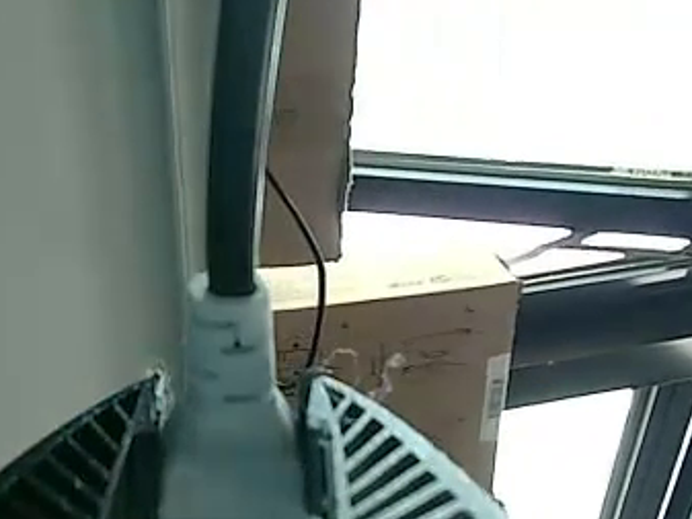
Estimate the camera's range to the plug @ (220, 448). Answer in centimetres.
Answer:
12.9 centimetres.
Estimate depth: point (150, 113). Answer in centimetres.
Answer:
41.3 centimetres.
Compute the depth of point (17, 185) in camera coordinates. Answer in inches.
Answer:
15.9 inches.
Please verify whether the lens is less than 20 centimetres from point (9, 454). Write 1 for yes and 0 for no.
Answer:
0
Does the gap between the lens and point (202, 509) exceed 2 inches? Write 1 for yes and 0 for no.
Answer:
1
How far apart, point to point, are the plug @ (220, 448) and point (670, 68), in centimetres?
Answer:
114.8 centimetres.
